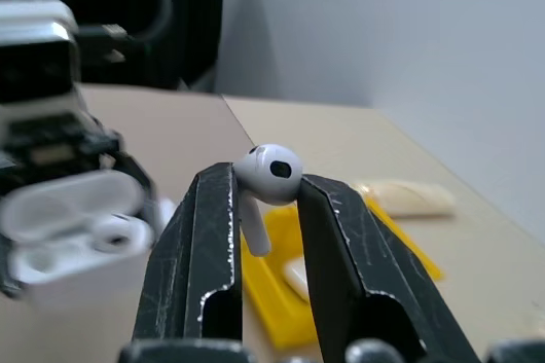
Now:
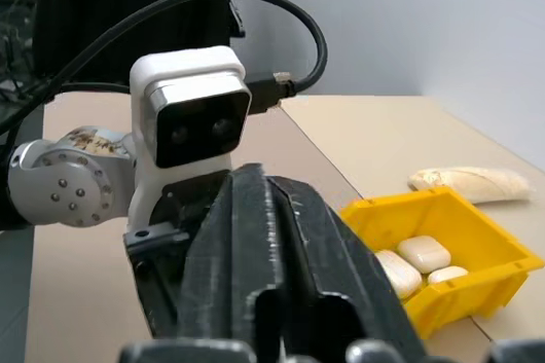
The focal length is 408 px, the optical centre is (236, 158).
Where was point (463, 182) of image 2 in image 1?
[393, 195]
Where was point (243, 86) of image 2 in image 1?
moved
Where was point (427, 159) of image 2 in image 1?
[365, 171]
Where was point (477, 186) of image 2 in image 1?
[406, 199]
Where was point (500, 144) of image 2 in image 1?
[438, 161]
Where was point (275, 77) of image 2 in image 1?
moved
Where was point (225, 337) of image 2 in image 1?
on the gripper
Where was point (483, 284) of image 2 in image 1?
hidden
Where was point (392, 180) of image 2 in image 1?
hidden
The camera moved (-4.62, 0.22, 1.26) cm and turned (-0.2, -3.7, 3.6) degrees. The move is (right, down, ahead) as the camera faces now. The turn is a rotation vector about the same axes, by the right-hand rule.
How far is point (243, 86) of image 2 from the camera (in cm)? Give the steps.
Same point in image 1: it moved, so can't triangulate
Depth: about 17.1 cm
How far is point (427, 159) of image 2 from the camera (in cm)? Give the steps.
Same point in image 1: (365, 171)
Lens distortion: small
With the camera's turn undone = (365, 171) rotated by (0.2, 3.7, -3.6) degrees = (395, 161)
Parallax in x = 395 - 427 = -32 px
Pixels from centre = 395 - 236 = 159 px
Depth = (focal length * move right - pixels from centre * move ahead) / parallax = (408 * (-4.62) - 159 * 1.26) / (-32) = (-1884.96 - 200.34) / (-32) = -2085.3 / (-32) = 65.2 cm
